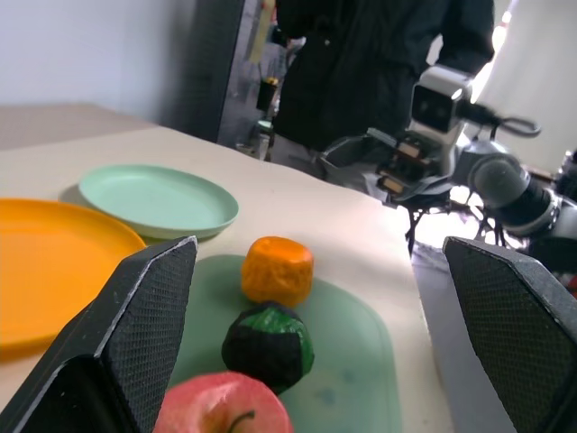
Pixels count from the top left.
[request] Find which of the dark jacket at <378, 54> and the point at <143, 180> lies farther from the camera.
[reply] The dark jacket at <378, 54>
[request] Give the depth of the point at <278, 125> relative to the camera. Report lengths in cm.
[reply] Approx. 96.1 centimeters
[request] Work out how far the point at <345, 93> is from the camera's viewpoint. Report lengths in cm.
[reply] Approx. 89.0 centimeters
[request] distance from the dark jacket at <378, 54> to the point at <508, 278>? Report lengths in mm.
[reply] Approx. 909 millimeters
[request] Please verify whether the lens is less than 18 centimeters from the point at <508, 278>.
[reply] Yes
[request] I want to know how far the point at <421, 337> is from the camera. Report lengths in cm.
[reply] Approx. 35.6 centimeters
